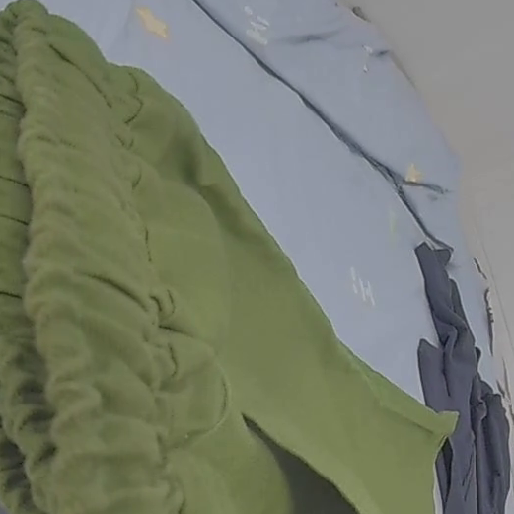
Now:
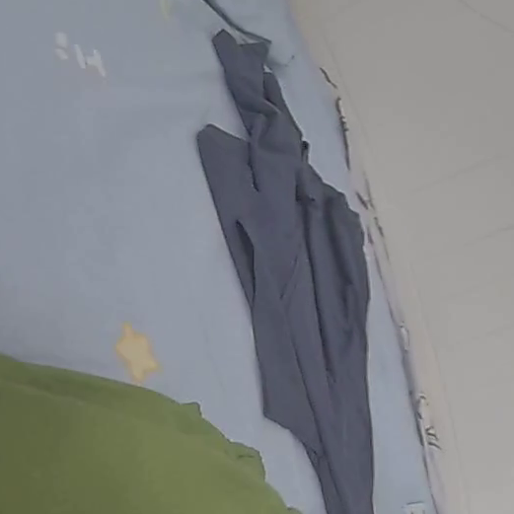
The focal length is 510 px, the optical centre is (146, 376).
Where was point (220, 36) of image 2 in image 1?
[421, 248]
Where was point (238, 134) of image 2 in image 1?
[436, 344]
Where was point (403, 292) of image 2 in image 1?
out of view
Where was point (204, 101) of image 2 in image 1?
[419, 316]
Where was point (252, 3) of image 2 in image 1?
[443, 215]
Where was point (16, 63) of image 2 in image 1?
[335, 300]
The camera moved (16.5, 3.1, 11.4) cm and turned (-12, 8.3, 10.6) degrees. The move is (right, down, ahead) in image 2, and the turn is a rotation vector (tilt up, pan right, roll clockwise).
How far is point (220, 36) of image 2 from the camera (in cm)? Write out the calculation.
Match in image 1: (421, 248)
Lens distortion: too large to triangulate
Depth ≈ 57.4 cm
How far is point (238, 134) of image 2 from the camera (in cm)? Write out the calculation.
Match in image 1: (436, 344)
Lens distortion: too large to triangulate
Depth ≈ 52.9 cm
